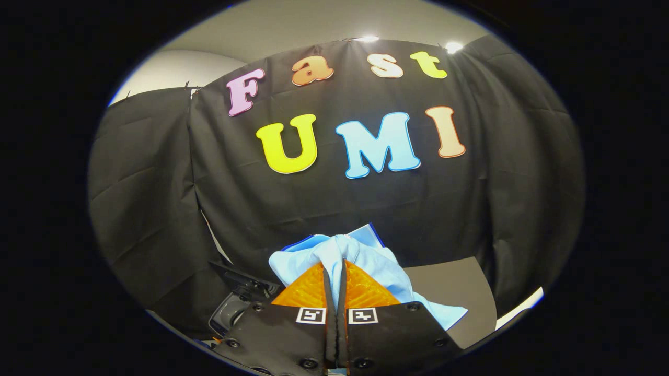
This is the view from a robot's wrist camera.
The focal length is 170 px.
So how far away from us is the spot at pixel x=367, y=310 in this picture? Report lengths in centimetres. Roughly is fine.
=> 6 centimetres
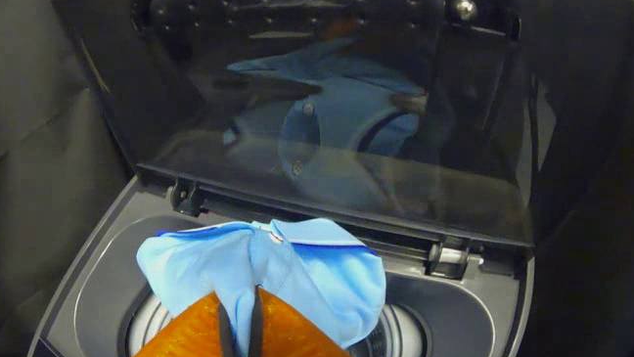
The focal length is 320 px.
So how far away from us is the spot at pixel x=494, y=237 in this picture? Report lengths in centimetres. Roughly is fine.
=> 22 centimetres
